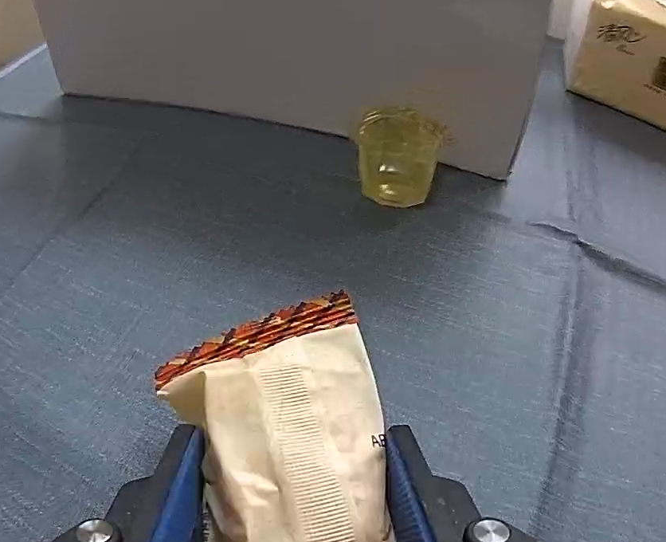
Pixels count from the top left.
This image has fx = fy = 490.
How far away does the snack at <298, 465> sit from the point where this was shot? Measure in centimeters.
Estimated at 10.1 centimeters.
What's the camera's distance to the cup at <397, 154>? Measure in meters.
0.196 meters, roughly.
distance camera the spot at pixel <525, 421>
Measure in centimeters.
The spot at pixel <525, 421> sits about 14.4 centimeters away.
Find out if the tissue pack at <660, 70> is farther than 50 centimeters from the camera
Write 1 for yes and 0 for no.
0
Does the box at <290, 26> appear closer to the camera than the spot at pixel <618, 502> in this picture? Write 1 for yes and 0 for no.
0
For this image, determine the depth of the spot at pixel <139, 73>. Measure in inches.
9.9 inches.
